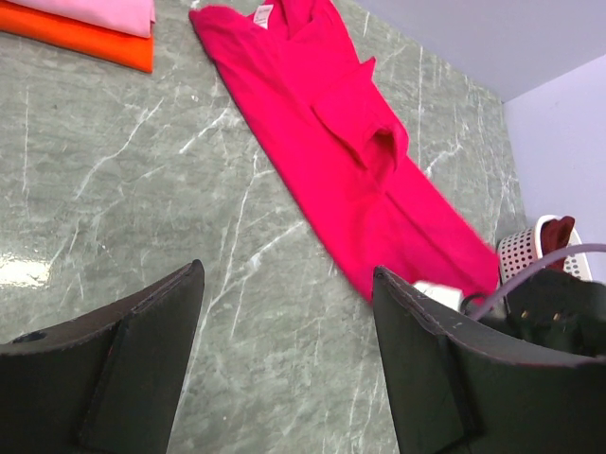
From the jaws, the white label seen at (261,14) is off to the left as seen in the photo.
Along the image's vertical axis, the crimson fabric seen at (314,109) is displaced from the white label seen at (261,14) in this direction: down.
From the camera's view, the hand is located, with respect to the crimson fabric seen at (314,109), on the left.
